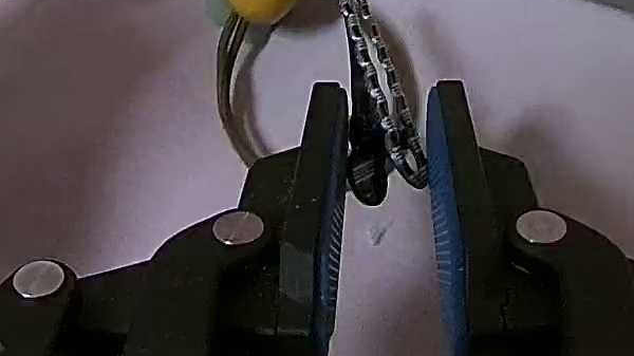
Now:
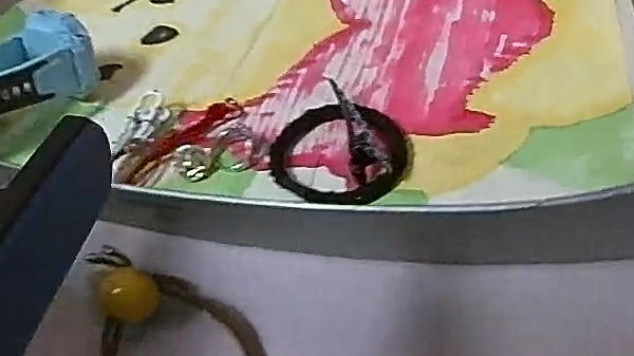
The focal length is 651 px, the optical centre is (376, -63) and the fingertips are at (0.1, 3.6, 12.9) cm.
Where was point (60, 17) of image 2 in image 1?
out of view
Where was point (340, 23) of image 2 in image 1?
out of view
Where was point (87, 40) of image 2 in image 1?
out of view
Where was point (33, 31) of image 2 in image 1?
out of view
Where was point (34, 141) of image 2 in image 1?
out of view
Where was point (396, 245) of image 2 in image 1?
out of view
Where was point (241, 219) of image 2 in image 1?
out of view
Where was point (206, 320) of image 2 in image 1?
[346, 30]
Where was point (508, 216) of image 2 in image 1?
out of view
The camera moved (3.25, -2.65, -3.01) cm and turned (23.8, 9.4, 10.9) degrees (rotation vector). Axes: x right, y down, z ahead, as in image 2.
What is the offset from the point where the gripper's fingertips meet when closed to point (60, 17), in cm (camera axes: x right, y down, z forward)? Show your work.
Same point in image 1: out of view, so can't triangulate
Estimated depth ≈ 28.9 cm
Right of the camera ≈ -15.4 cm
Down from the camera ≈ 3.9 cm
From the fingertips = (right, down, depth) − fingertips = (-15.4, 3.9, 28.9) − (0.1, 3.6, 12.9) = (-15.5, 0.3, 16.0) cm
Would the fingertips close on that exact spot? no
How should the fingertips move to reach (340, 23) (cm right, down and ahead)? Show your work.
Same point in image 1: out of view, so can't triangulate
Estimated depth ≈ 33.6 cm
Right of the camera = (x − centre x) × depth / focal length = (340 − 376) × 33.6 / 651 = -1.9 cm
Down from the camera = (y − centre y) × depth / focal length = (23 − (-63)) × 33.6 / 651 = 4.4 cm
From the fingertips = (right, down, depth) − fingertips = (-1.9, 4.4, 33.6) − (0.1, 3.6, 12.9) = (-2.0, 0.8, 20.7) cm
Would the fingertips close on that exact spot? no
